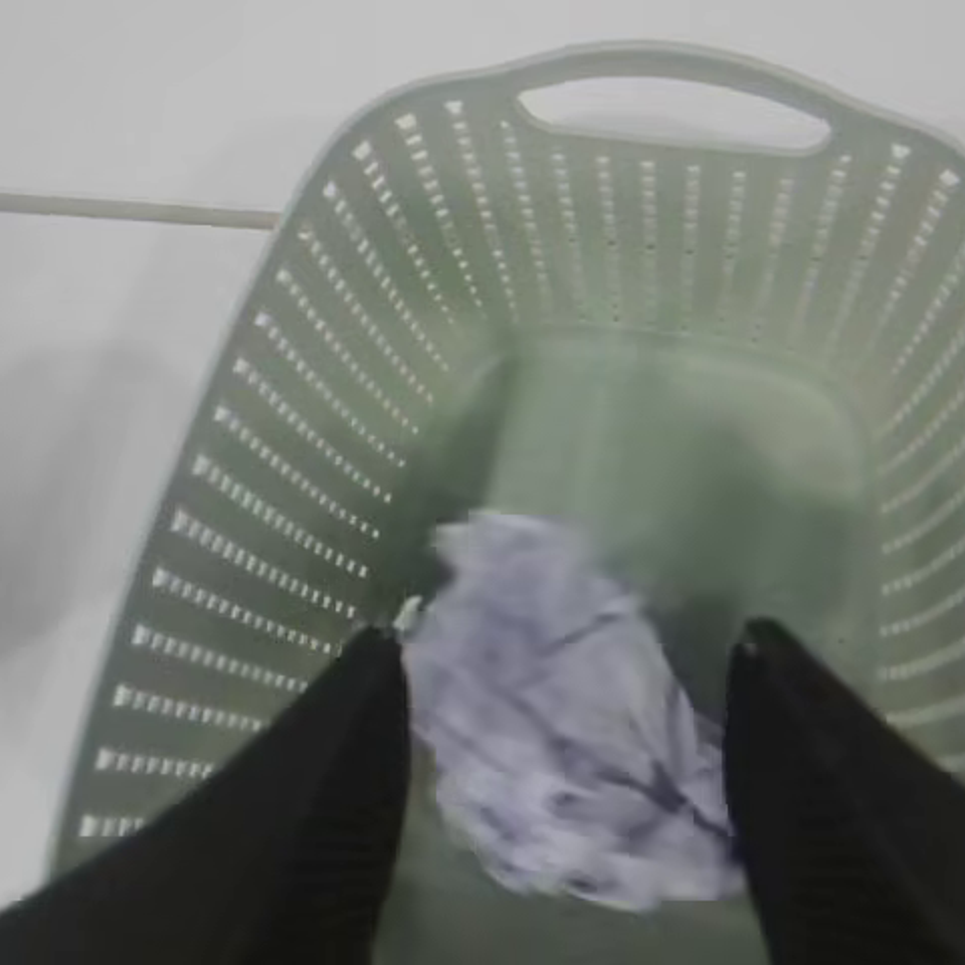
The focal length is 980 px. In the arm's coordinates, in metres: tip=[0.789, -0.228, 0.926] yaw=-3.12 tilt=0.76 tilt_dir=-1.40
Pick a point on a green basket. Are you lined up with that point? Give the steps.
Green basket: pixel (746, 362)
Where the gripper would land if it went straight down: (626, 713)
Offset right in the image ≈ 0.037 m
Offset up in the image ≈ 0.093 m
Image right, in the arm's axes = (cos(yaw), sin(yaw)) = (cos(-3.12), sin(-3.12)) = (-1.000, -0.022)
Image up, in the arm's axes = (-sin(yaw), cos(yaw)) = (0.022, -1.000)
Move = offset right × image right + offset up × image up = 0.037 × (-1.000, -0.022) + 0.093 × (0.022, -1.000) = (-0.035, -0.094) m
Target = tip + move = (0.789, -0.228) + (-0.035, -0.094) = (0.754, -0.322) m
Length of the move = √((-0.035)² + (-0.094)²) = 0.100 m
Lined up (within 0.02 m)? 0.100 ≥ 0.02, so no
